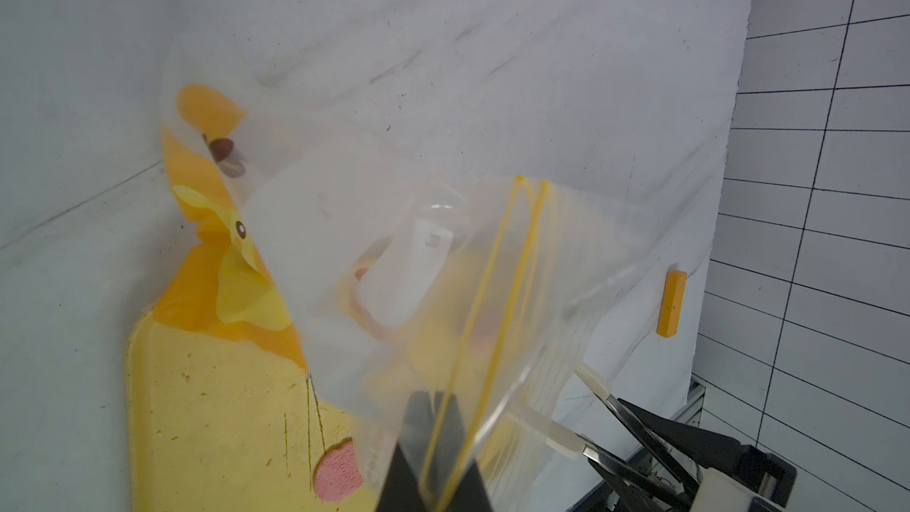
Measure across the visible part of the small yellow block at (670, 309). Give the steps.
True span: about 9.6 cm
Opposite edges: (665, 337), (678, 270)
Apparent span = sqrt((678 - 665)^2 + (337 - 270)^2) = 68 px
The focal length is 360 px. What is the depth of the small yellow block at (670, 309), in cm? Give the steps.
Distance from the camera = focal length * true span / apparent span = 360 * 9.6 / 68 = 50.8 cm
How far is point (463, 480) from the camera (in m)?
0.067
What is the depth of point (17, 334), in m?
0.166
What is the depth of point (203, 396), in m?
0.211
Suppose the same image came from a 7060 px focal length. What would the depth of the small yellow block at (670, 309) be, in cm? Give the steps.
Distance from the camera = focal length * true span / apparent span = 7060 * 9.6 / 68 = 996.7 cm
